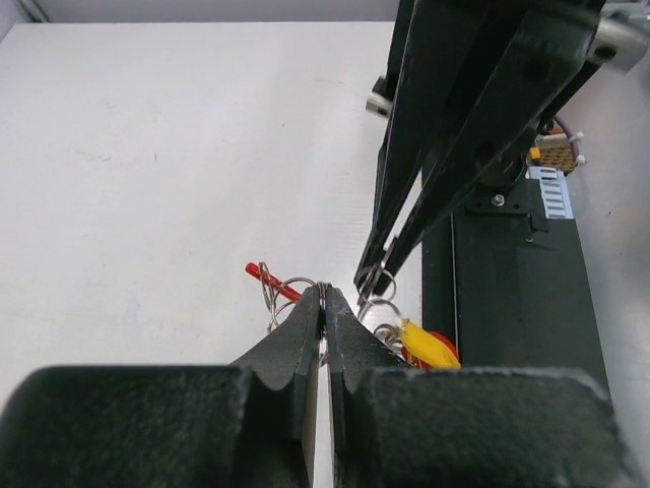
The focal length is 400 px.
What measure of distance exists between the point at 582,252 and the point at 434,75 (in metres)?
0.364

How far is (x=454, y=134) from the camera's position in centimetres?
15.1

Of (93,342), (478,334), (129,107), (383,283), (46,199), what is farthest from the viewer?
(129,107)

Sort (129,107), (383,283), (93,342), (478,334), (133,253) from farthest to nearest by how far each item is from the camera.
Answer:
1. (129,107)
2. (133,253)
3. (93,342)
4. (478,334)
5. (383,283)

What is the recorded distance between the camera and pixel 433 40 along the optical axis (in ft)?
0.428

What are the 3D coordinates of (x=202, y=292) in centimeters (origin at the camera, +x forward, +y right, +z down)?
(42.8, -13.5, 4.5)

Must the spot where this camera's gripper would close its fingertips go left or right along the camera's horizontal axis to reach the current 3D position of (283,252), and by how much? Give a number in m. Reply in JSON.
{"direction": "left", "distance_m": 0.047}

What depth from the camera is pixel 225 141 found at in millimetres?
524

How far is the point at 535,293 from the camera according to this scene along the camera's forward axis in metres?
0.397

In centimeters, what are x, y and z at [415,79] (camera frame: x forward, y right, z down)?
(14.2, 3.2, -6.1)

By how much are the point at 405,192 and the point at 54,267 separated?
45.6cm

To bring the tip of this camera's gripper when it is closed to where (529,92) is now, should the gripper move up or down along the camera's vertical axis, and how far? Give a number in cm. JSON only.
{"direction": "up", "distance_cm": 6.9}

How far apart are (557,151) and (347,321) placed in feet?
1.583

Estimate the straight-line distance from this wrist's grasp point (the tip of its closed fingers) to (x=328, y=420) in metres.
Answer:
0.253

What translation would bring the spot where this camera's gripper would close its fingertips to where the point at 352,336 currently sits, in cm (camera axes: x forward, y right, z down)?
(-5.3, 0.8, 0.4)

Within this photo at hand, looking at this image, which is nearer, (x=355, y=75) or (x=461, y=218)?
(x=461, y=218)

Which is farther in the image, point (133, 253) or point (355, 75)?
point (355, 75)

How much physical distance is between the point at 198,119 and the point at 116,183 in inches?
5.47

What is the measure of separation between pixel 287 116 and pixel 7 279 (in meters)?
0.390

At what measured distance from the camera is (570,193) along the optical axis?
0.450 meters

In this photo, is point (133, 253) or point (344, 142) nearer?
point (133, 253)

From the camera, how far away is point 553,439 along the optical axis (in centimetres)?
3.0

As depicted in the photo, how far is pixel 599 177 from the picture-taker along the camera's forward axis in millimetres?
457

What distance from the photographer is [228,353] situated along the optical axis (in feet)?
1.299

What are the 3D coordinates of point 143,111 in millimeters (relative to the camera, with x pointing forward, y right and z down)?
(563, -262, -198)

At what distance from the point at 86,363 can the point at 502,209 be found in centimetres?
46.9

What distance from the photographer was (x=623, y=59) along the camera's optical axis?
12.7 centimetres
